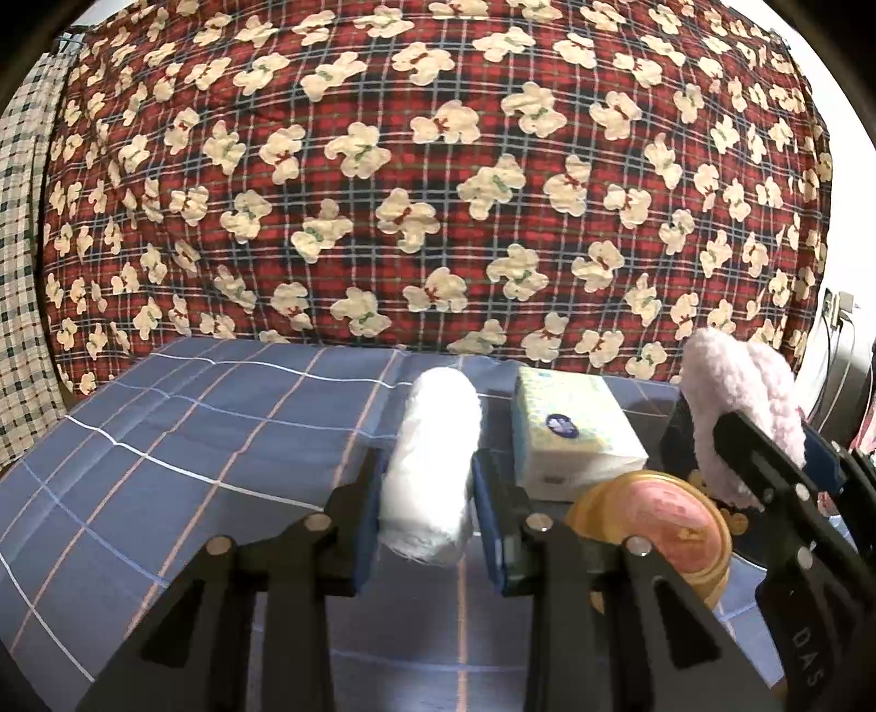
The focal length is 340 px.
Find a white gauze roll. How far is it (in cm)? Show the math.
Pixel: (436, 460)
Opposite edges: (390, 461), (469, 468)
Size in pixels = √((469 - 390)² + (468 - 461)²) = 79 px
True size ≈ 2.7 cm
Depth = focal length · true size / size in pixels = 340 · 2.7 / 79 = 11.6 cm
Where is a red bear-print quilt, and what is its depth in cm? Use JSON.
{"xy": [438, 192], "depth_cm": 33.8}
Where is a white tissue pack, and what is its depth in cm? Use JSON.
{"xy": [570, 438], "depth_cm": 21.4}
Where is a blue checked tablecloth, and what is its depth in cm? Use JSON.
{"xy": [192, 438], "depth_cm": 24.4}
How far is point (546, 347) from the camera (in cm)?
44.6
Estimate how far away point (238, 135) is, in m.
0.295
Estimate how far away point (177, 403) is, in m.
0.284
